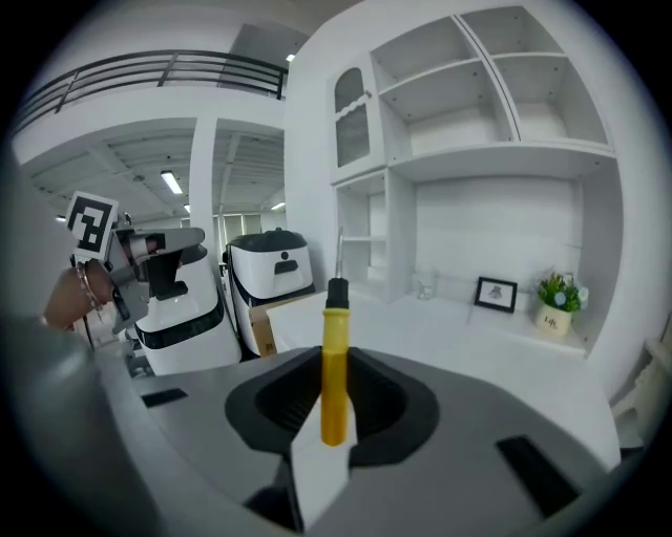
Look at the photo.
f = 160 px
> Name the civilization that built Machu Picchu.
The Inca civilization built Machu Picchu in the 15th century.
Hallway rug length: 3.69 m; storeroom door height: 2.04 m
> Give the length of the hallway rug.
3.69 m
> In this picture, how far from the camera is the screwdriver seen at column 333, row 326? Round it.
Estimated at 11 cm.
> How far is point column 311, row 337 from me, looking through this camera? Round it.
41 cm.
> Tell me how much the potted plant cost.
I can't tell what the plant cost, since nothing in the photo shows its price.
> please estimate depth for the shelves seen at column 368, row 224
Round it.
85 cm or so.
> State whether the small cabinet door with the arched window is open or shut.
The cabinet door with the arched window appears to be shut.
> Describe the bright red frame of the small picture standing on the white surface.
The small picture's frame is actually black, not red.
